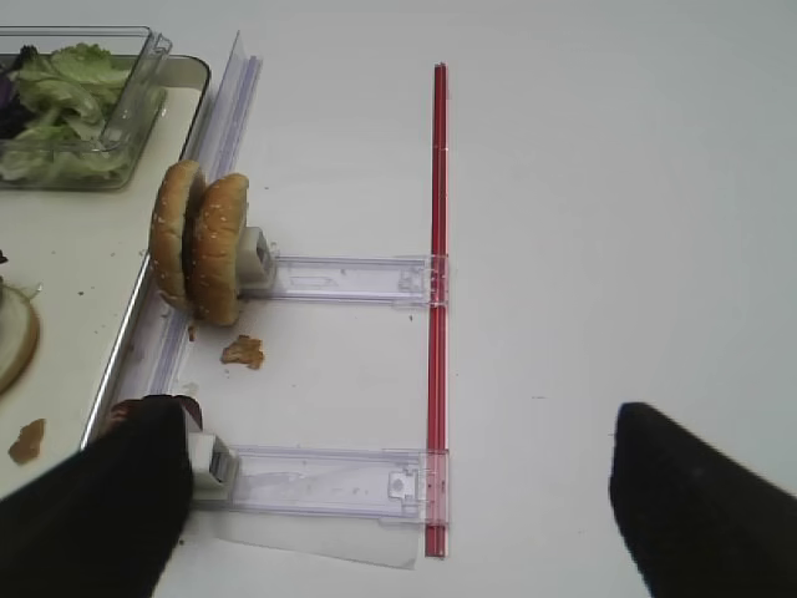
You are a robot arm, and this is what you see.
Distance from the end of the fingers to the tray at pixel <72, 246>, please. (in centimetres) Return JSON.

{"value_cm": 38.3}

